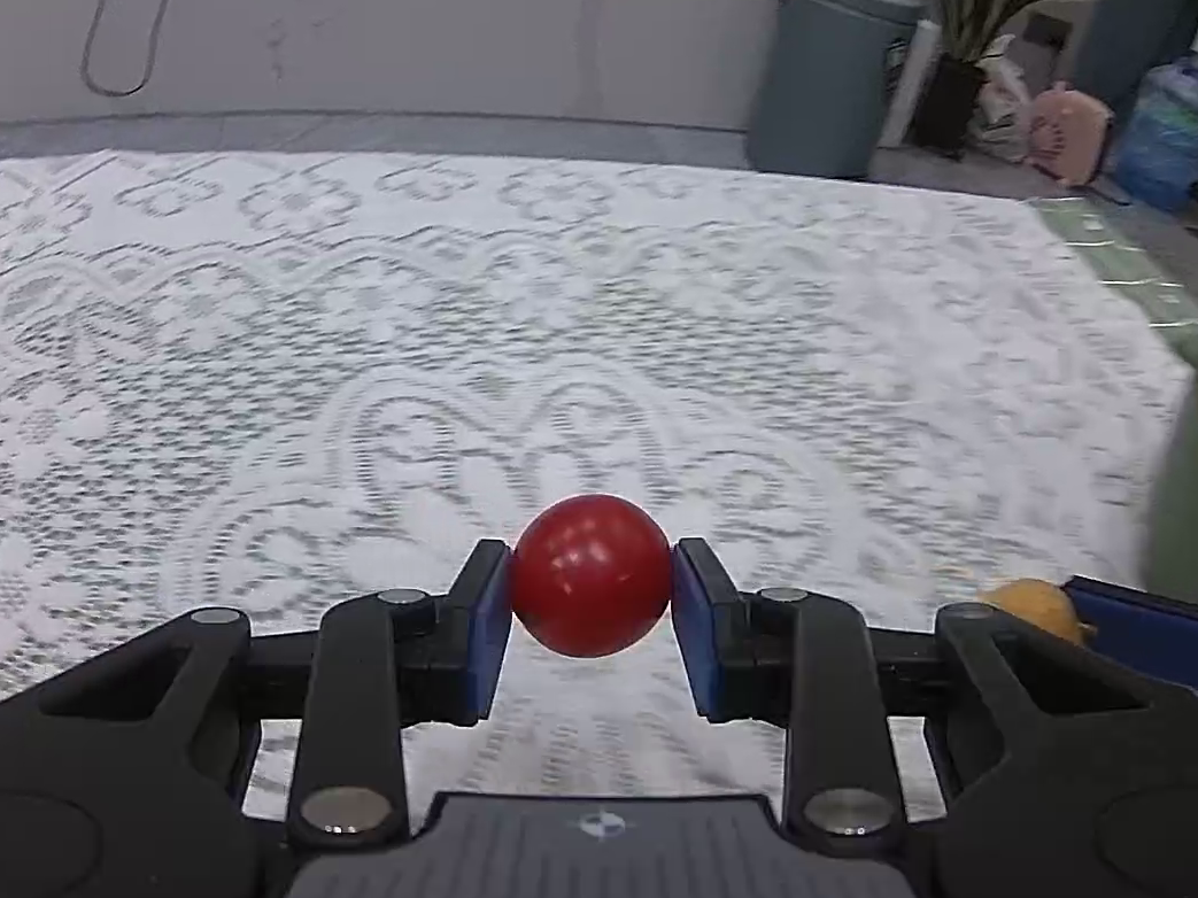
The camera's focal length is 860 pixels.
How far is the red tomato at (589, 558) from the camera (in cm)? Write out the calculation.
Actual size ≈ 2.9 cm
Opposite edges: (586, 495), (595, 656)
Size in pixels = √((595 − 586)² + (656 − 495)²) = 161 px
Distance = focal length × actual size ÷ size in pixels = 860 × 2.9 ÷ 161 = 15.5 cm
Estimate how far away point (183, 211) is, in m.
0.390
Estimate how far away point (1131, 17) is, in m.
2.034
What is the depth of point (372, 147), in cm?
139.7
